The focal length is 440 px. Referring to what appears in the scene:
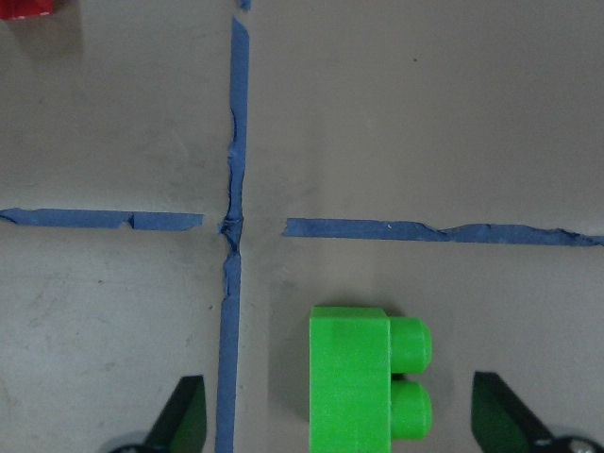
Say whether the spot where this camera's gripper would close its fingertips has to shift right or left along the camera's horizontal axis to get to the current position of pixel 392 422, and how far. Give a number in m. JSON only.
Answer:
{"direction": "right", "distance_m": 0.030}

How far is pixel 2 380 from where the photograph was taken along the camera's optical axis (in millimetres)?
249

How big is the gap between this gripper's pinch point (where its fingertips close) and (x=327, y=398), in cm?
4.8

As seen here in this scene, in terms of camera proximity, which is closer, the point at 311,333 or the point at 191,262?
the point at 311,333

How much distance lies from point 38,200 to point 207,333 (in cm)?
12.3

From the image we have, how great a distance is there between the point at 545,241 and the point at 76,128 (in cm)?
26.5

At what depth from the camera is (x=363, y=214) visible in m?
0.237

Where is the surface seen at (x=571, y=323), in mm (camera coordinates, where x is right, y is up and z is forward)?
(140, -51, 229)

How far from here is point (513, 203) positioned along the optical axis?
9.15 inches

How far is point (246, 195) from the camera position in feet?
0.793

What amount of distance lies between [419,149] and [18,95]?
0.754 ft

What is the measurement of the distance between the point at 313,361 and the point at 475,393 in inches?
3.16

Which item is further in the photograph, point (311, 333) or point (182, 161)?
point (182, 161)

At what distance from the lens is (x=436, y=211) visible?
23.5 centimetres

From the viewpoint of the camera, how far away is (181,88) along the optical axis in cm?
24.5

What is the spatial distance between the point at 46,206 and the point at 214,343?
123mm

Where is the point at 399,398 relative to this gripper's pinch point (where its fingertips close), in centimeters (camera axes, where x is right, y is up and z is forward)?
(3.4, -2.4, 4.8)

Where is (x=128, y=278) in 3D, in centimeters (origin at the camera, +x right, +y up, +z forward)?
(-9.8, -2.9, 24.5)

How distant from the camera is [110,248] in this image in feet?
0.808

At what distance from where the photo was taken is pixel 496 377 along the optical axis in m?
0.138

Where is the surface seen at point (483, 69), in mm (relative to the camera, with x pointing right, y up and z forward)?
(96, 84, 235)

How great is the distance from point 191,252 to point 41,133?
111 millimetres

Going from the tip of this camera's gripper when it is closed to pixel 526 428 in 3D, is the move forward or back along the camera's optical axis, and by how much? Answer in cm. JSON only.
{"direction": "back", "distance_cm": 4.9}

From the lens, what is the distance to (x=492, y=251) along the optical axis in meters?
0.233
